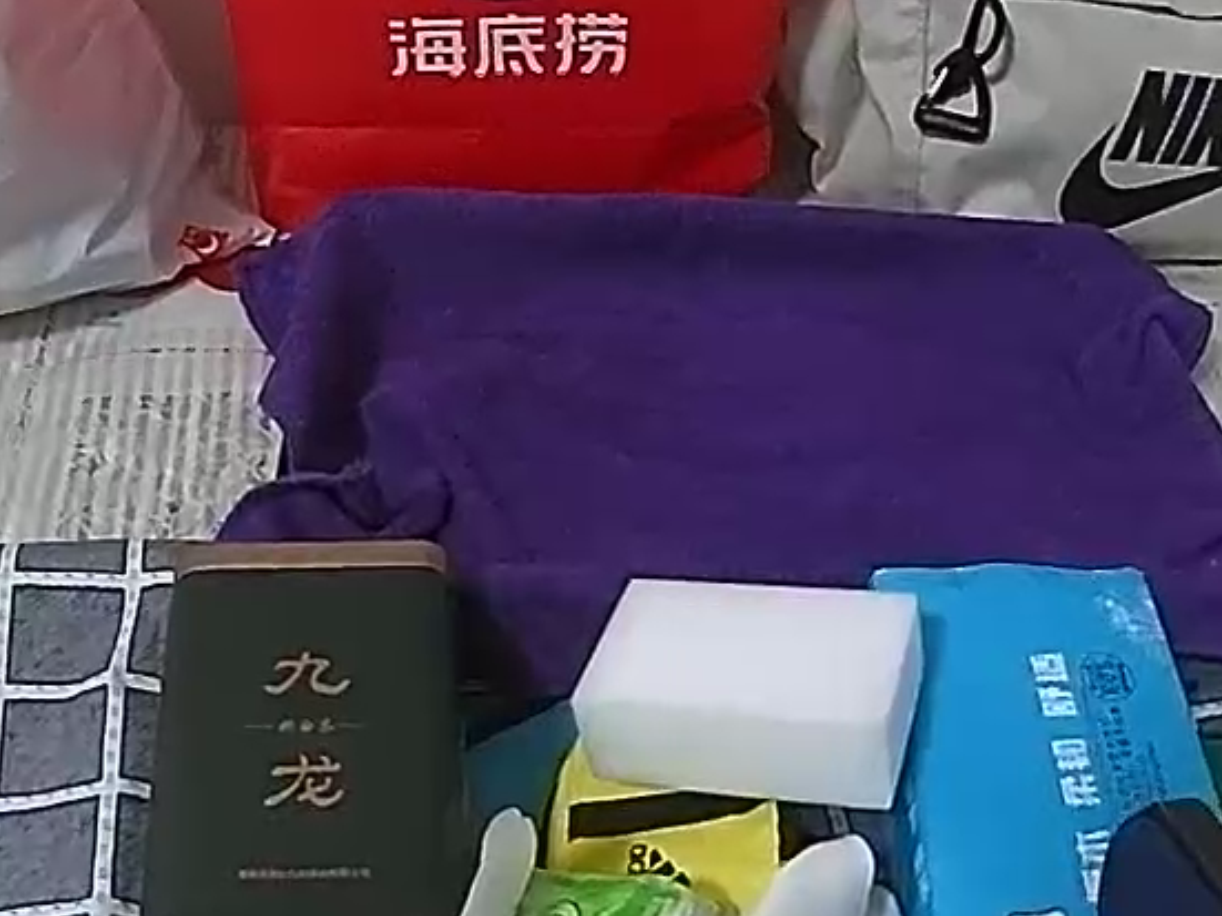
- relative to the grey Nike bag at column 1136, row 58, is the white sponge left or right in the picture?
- Left.
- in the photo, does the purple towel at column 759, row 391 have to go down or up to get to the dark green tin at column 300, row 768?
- Down.
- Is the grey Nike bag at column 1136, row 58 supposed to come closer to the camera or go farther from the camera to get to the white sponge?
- Closer.
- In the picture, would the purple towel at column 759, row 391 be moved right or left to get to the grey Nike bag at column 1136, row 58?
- Right.
